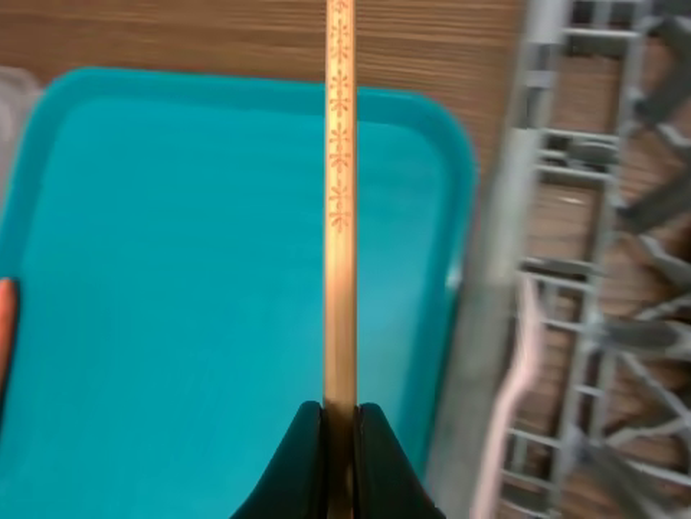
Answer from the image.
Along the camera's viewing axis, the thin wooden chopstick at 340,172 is 10 cm out.
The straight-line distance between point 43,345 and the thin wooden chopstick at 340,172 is 29 cm.
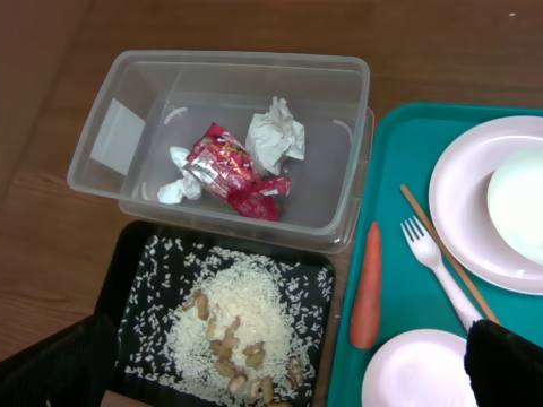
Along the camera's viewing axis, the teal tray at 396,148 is 42 cm out.
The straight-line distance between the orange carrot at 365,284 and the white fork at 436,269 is 7 cm.
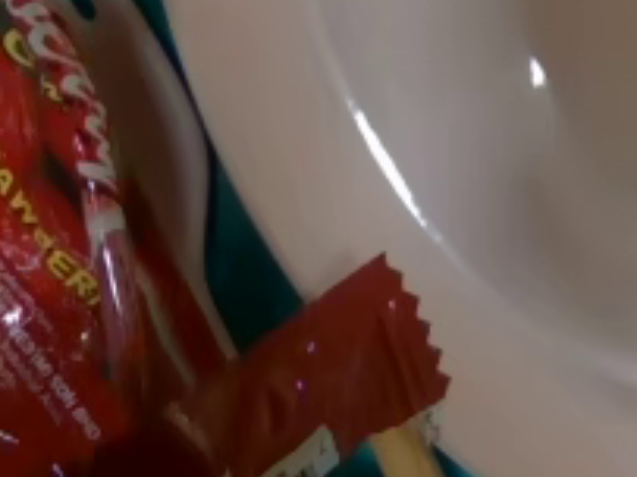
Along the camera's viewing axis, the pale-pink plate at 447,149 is 12 cm out.
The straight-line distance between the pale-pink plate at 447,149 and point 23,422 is 6 cm.
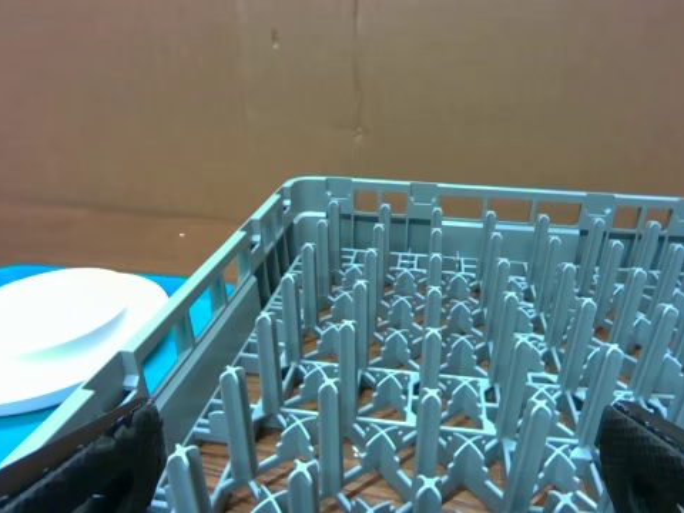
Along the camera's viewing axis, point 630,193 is 52 cm out.
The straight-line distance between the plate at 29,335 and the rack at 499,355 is 34 cm.
